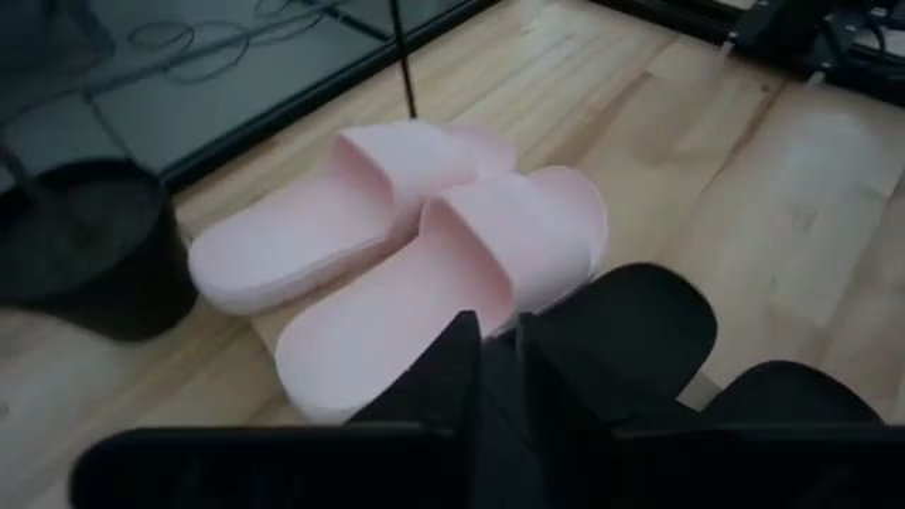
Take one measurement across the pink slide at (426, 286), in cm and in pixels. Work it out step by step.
Real size: about 25.0 cm
Endpoints: (278, 370), (596, 192)
Apparent size = sqrt((596 - 278)^2 + (370 - 192)^2) = 364 px
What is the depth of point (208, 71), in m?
2.099
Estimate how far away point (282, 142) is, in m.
0.496
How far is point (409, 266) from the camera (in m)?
0.289
